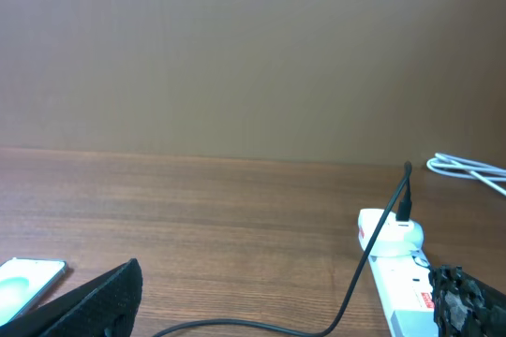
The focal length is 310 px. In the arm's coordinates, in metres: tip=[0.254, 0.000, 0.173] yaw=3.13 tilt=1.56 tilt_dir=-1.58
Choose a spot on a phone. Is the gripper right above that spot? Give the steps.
Phone: at (25, 276)
Going straight down, the gripper lands: below the picture
Offset right in the picture ≈ -0.266 m
Offset up in the picture ≈ 0.163 m
Picture right, in the arm's axes = (cos(yaw), sin(yaw)) = (cos(3.13), sin(3.13)) = (-1.000, 0.012)
Picture up, in the arm's axes = (-sin(yaw), cos(yaw)) = (-0.012, -1.000)
Move = offset right · picture right + offset up · picture up = -0.266 · (-1.000, 0.012) + 0.163 · (-0.012, -1.000) = (0.264, -0.166) m
New position = tip + move = (0.254, 0.000) + (0.264, -0.166) = (0.518, -0.166) m
Length of the move = √(0.264² + (-0.166)²) = 0.312 m
Lined up (within 0.02 m)? 0.312 ≥ 0.02, so no
